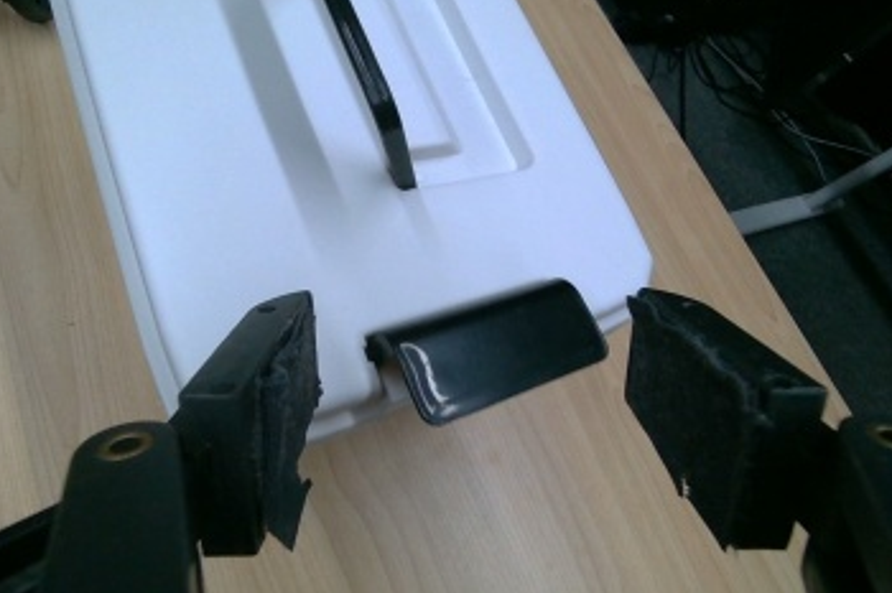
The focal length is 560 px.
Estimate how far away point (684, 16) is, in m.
1.497
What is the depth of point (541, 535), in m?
0.303
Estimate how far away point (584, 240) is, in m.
0.199
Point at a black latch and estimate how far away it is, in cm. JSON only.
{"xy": [488, 355], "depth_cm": 15.8}
